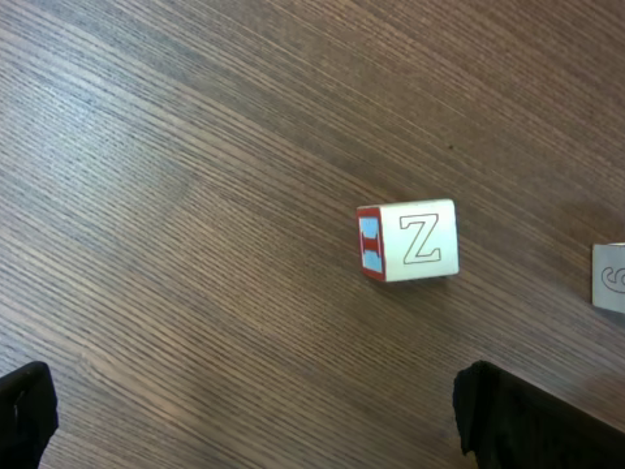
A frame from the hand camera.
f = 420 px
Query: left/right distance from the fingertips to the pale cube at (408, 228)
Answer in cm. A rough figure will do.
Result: right by 6 centimeters
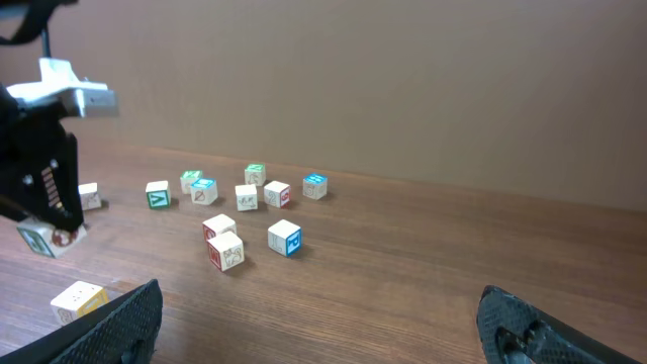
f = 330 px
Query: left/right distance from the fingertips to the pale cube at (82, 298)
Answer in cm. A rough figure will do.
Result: left by 21 centimeters
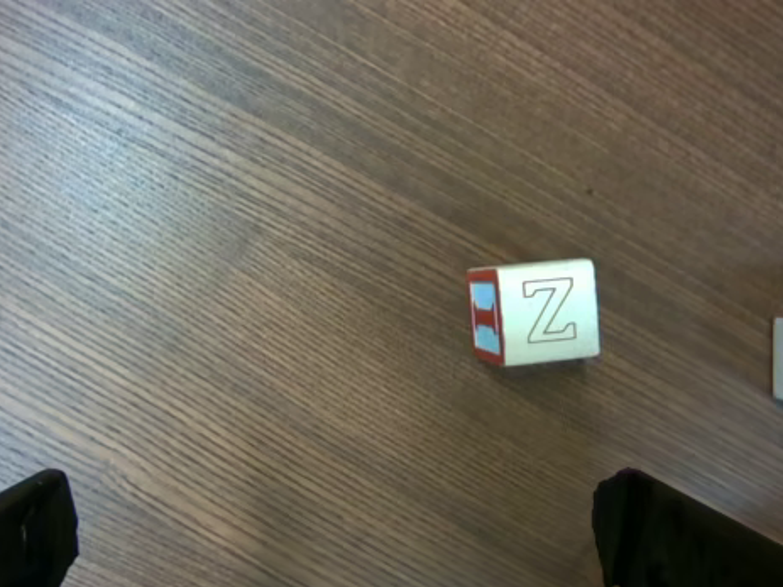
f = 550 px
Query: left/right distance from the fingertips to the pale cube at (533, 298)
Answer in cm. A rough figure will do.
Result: right by 6 centimeters
